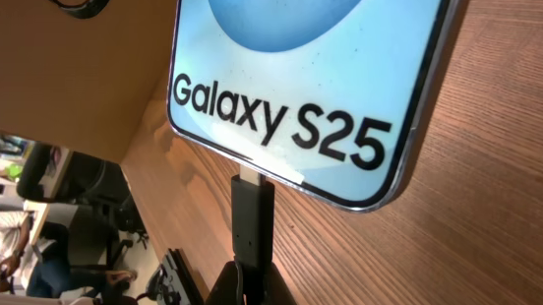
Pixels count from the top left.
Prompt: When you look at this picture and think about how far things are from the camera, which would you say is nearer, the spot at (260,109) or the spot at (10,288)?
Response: The spot at (260,109).

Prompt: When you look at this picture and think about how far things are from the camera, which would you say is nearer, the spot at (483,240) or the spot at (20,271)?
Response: The spot at (483,240).

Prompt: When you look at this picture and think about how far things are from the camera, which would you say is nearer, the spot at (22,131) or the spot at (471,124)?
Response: The spot at (471,124).

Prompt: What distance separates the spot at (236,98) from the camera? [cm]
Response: Roughly 7.5 centimeters.

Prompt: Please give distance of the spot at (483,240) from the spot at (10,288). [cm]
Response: Roughly 266.3 centimeters.

